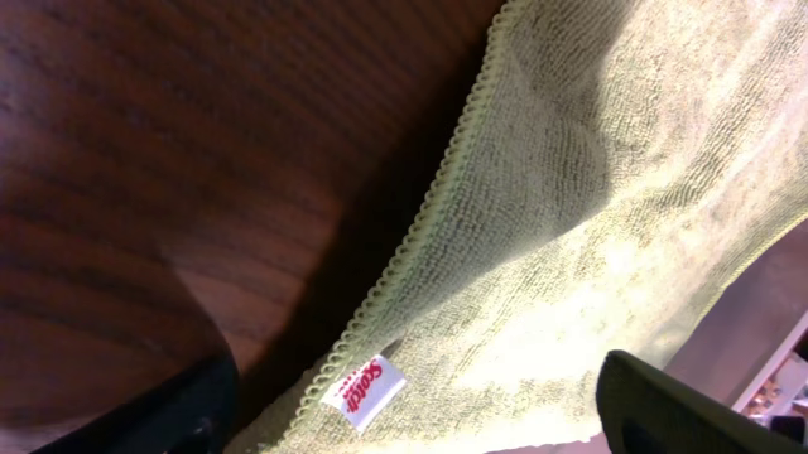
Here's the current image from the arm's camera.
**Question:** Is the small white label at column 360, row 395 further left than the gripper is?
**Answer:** Yes.

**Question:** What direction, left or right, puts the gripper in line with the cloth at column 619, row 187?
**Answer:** Right.

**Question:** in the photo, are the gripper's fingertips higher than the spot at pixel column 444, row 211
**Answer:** No.

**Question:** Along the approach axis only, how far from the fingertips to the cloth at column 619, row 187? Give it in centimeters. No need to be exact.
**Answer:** 8 cm.

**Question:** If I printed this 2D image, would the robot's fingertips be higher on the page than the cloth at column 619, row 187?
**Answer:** No.

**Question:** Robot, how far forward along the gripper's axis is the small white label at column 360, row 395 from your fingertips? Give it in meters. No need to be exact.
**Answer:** 0.01 m.

